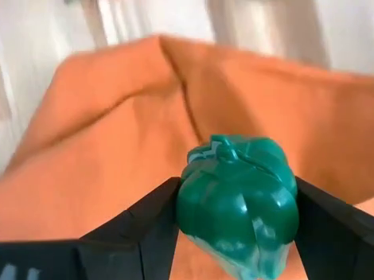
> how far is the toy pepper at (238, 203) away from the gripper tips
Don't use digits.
Three centimetres
